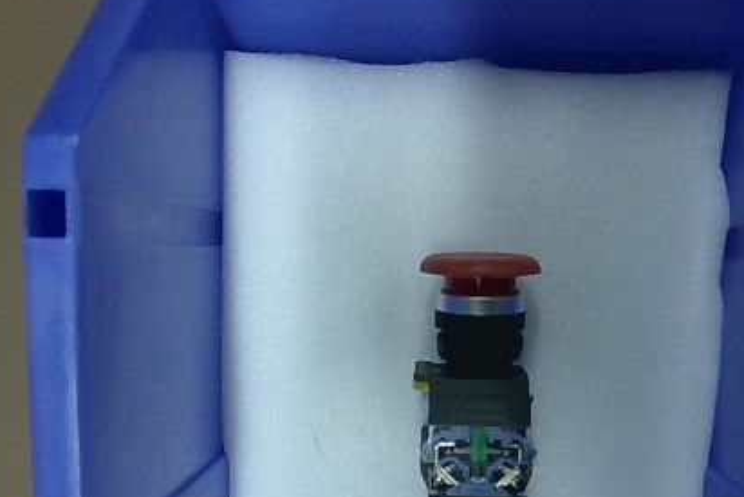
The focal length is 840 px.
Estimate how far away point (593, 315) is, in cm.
28.9
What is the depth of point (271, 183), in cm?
28.2
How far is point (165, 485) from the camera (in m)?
0.239
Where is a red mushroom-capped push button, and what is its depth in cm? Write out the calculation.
Location: (474, 273)
Endpoints: (430, 273), (537, 273)
Span in pixels = 537 − 430 = 107 px
Real span ≈ 3.3 cm
Depth = focal length × real span ÷ span in pixels = 840 × 3.3 ÷ 107 = 25.9 cm
